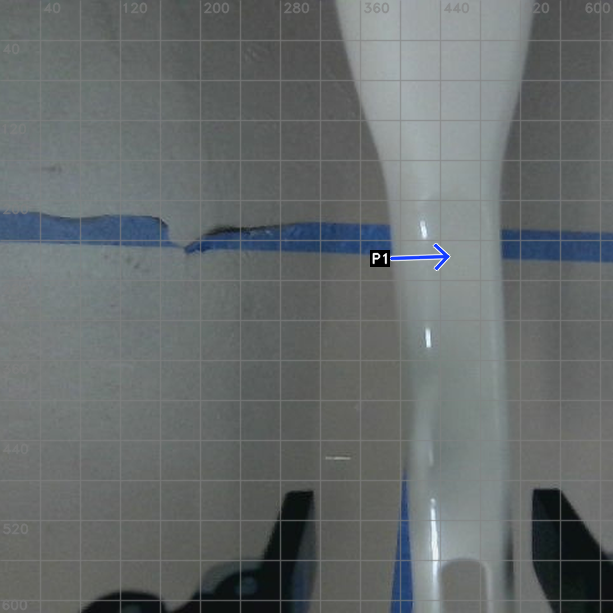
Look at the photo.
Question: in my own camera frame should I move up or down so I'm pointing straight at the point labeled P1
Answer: up

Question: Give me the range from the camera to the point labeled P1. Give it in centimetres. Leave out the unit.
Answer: 11.5

